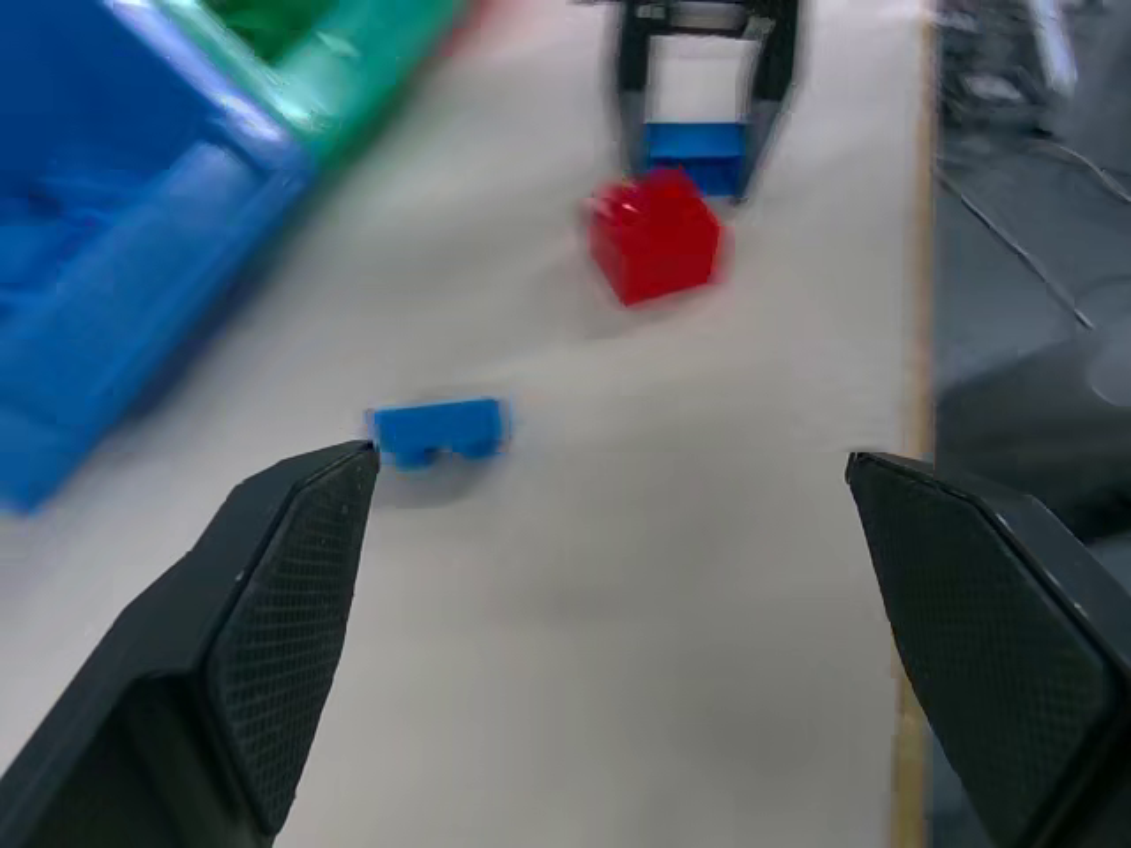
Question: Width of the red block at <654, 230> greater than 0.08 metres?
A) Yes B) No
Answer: B

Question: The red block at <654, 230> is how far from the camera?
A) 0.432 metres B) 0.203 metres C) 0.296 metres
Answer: B

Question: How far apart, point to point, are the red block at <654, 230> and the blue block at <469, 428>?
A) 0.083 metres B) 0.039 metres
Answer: A

